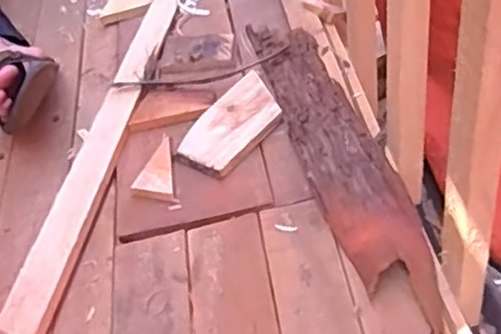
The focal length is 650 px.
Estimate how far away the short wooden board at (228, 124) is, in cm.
90.6
